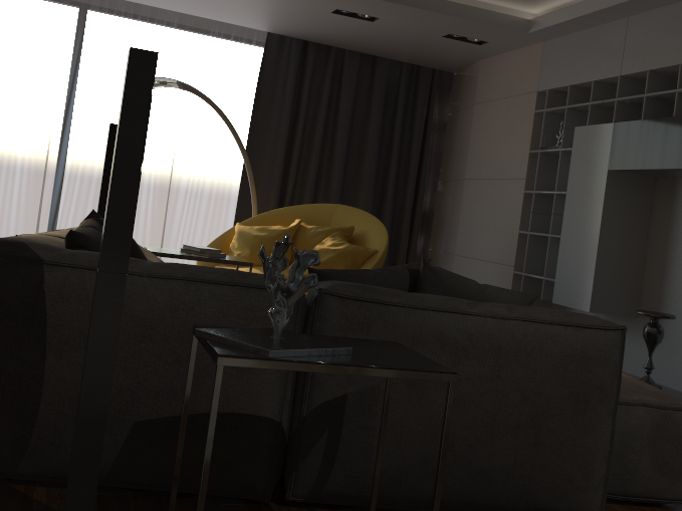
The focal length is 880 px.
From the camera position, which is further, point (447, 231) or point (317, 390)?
point (447, 231)

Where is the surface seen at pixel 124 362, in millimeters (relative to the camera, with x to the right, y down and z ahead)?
(-631, 311, 2644)

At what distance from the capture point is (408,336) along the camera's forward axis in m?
2.77

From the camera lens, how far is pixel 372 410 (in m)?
2.74

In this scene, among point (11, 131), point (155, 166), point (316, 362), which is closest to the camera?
point (316, 362)

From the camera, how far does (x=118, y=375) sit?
8.66 feet

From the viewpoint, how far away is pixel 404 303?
2796 mm

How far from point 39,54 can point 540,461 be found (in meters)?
6.50

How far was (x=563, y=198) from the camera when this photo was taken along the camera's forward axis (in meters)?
6.43

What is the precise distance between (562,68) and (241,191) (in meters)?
3.23

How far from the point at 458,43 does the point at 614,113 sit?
199 cm

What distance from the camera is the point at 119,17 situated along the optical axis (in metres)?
8.04

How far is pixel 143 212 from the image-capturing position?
27.3 ft

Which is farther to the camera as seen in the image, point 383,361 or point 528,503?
point 528,503

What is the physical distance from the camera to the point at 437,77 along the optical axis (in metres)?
8.85

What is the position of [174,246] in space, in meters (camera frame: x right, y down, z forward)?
(-1.56, -0.09, 8.43)

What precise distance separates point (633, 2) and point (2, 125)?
5367mm

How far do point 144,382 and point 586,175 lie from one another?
4.19 meters

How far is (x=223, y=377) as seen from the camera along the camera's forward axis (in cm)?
269

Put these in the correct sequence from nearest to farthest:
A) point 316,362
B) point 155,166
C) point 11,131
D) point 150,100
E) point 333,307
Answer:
point 316,362 < point 150,100 < point 333,307 < point 11,131 < point 155,166

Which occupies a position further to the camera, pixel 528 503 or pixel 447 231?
pixel 447 231

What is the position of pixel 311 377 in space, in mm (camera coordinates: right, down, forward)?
(-88, 376, 2760)

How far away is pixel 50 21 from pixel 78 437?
20.9 ft
